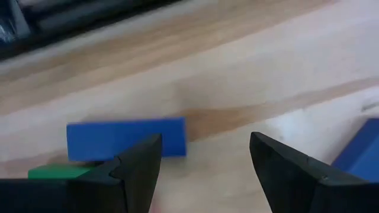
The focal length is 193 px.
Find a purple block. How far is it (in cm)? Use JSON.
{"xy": [123, 139], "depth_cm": 12.7}
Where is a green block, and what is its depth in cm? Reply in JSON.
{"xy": [59, 171], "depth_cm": 12.8}
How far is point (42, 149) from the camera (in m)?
0.144
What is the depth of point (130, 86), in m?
0.142
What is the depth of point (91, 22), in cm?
13.5
